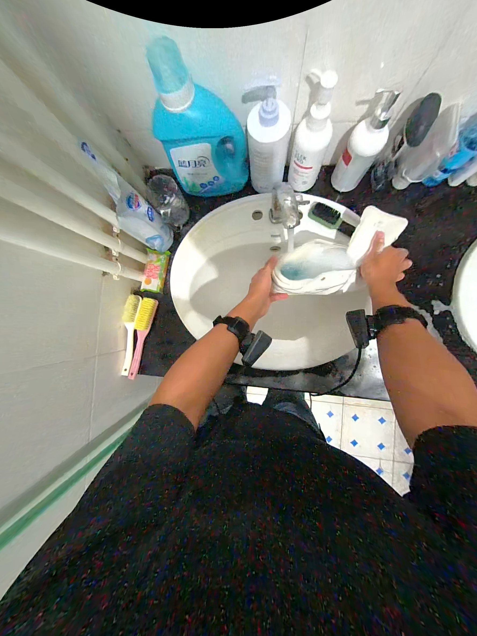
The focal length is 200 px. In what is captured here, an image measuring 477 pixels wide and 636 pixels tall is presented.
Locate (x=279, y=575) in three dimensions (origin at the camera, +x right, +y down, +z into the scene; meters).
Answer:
(0.053, 0.333, 0.261)

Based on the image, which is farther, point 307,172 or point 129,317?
point 129,317

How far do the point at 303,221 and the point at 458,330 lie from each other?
1.498ft

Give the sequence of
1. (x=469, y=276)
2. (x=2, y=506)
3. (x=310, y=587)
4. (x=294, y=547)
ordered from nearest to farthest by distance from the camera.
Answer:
(x=310, y=587) → (x=294, y=547) → (x=2, y=506) → (x=469, y=276)

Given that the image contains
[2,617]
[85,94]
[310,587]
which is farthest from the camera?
[85,94]

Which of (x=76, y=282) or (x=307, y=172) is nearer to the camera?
(x=76, y=282)

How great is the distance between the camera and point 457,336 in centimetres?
48.6

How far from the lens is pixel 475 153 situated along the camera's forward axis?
40.5 cm

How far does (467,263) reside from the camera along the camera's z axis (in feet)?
1.54

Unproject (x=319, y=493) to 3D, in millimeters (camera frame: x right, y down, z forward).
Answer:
(125, 274, 315)

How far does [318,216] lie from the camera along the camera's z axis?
50.4 cm

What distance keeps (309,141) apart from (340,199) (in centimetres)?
19.5

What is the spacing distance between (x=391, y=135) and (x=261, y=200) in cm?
28.4

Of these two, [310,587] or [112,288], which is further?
[112,288]

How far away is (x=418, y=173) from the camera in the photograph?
1.488ft

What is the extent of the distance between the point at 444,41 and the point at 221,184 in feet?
1.40

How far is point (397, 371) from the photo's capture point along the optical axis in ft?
1.02

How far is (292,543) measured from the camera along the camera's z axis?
0.28 metres

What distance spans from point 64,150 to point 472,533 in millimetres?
749

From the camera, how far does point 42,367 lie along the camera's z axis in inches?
12.66

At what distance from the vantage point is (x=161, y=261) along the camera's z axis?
0.54 metres

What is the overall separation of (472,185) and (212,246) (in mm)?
638

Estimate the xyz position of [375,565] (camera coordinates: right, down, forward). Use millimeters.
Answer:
(167, 302, 247)
